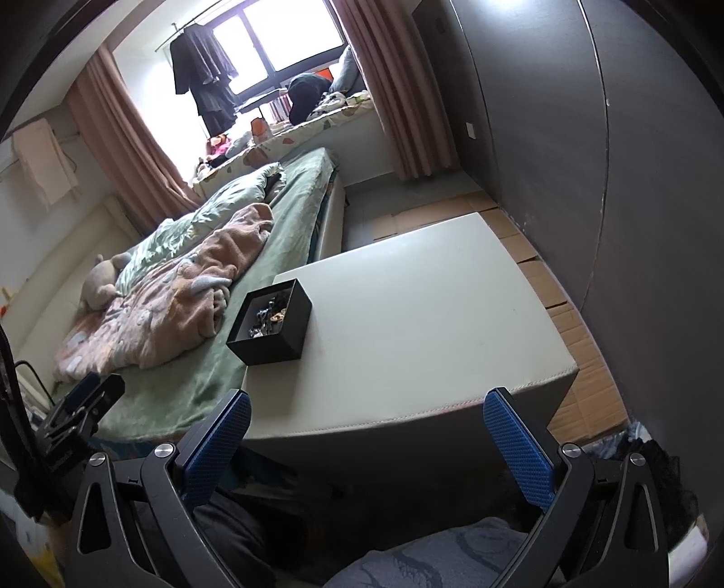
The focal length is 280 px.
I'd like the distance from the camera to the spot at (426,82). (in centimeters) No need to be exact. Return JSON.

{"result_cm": 124}

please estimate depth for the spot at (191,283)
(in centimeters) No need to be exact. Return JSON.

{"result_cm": 54}

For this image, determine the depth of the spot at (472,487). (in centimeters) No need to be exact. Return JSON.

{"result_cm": 52}

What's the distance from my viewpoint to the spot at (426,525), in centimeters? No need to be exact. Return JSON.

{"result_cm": 49}

